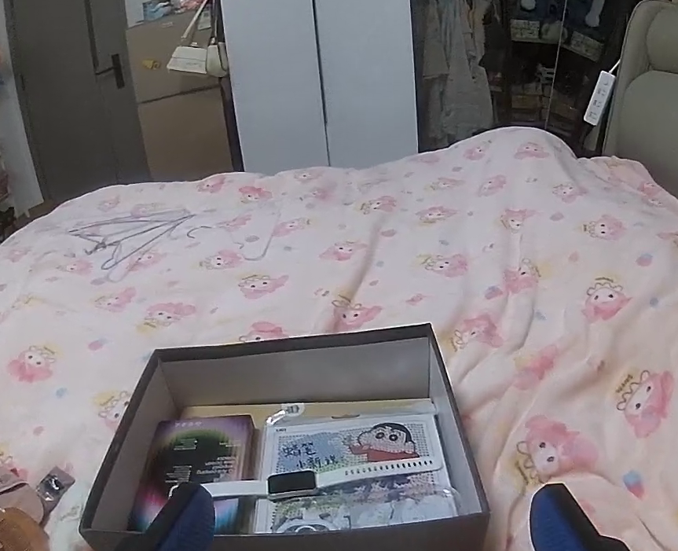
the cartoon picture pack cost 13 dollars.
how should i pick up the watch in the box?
lift it gently by its strap and avoid pressing on the screen.
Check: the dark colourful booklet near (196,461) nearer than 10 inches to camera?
No
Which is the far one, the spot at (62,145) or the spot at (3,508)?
spot at (62,145)
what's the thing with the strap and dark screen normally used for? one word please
timekeeping
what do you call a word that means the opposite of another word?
an antonym
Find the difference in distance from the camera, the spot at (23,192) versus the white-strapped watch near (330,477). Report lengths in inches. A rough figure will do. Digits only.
76
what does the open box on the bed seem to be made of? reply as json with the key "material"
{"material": "cardboard"}
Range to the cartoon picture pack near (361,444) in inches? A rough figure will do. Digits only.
16
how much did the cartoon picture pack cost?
it cost 13 dollars.
